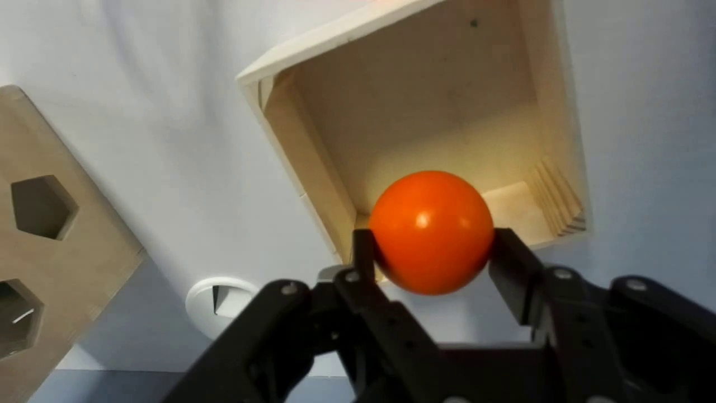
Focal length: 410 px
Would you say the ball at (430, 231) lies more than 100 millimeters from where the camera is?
Yes
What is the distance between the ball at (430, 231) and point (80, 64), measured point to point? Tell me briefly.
228 millimeters or so.
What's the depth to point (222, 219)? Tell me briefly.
Depth: 291 millimeters.
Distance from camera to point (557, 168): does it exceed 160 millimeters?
Yes
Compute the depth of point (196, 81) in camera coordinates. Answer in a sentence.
I'd estimate 239 millimeters.
